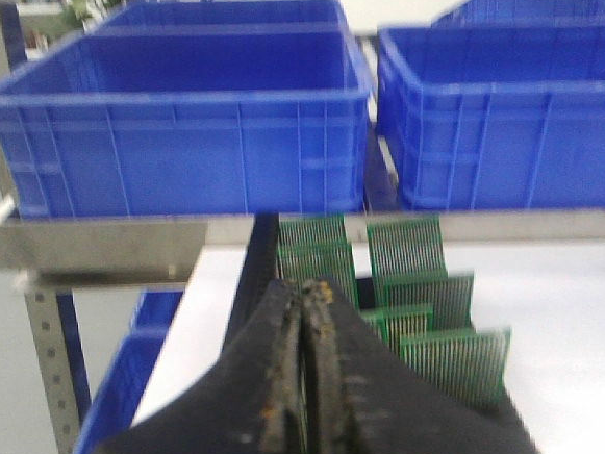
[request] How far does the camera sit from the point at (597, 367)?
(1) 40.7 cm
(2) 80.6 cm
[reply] 1
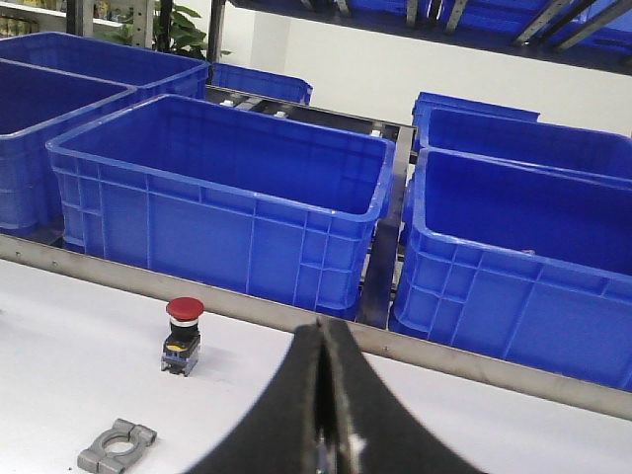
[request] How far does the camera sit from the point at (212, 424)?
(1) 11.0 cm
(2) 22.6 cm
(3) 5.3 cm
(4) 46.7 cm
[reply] 4
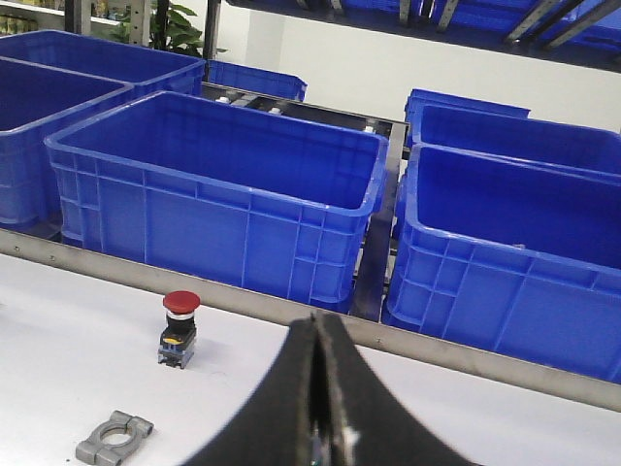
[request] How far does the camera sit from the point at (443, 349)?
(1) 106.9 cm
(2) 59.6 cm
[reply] 2
